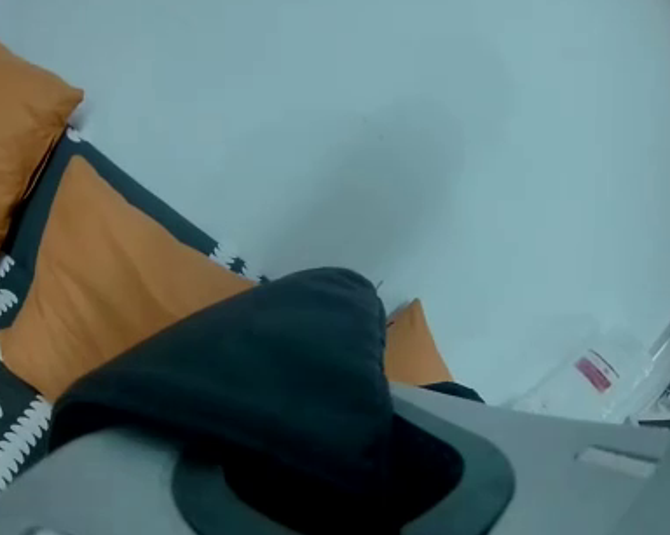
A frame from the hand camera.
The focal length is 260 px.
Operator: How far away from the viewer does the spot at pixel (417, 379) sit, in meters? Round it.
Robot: Depth: 0.59 m.
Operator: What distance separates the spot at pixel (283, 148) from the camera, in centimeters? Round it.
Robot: Roughly 46 cm.
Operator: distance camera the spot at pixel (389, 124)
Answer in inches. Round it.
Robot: Approximately 18 in.
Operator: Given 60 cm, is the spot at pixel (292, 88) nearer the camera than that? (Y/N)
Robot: Y
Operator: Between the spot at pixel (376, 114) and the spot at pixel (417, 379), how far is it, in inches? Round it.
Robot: About 23 in, straight-line.
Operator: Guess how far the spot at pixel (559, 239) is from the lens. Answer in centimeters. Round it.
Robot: Depth: 62 cm.
